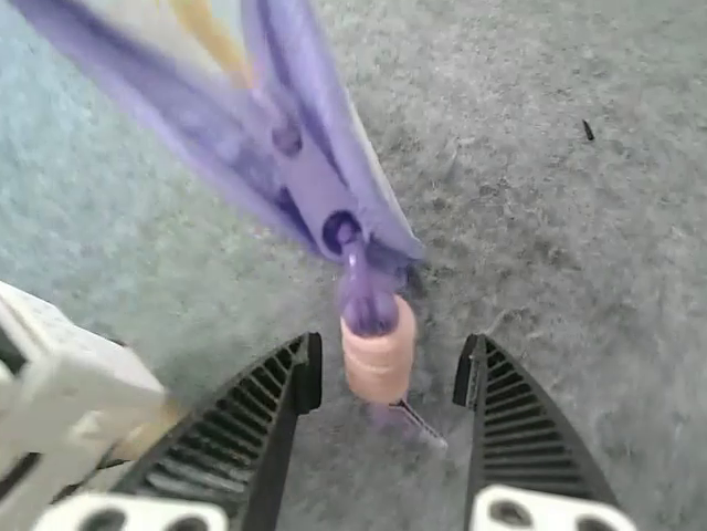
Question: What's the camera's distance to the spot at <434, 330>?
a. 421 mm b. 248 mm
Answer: b.

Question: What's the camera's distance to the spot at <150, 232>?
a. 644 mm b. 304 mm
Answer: b.

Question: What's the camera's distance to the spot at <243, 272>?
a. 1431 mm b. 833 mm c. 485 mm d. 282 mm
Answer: d.

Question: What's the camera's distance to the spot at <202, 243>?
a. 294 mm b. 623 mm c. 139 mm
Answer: a.

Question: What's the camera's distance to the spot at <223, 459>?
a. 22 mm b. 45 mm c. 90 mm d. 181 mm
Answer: c.

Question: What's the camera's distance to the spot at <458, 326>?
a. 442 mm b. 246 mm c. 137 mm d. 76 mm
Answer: b.

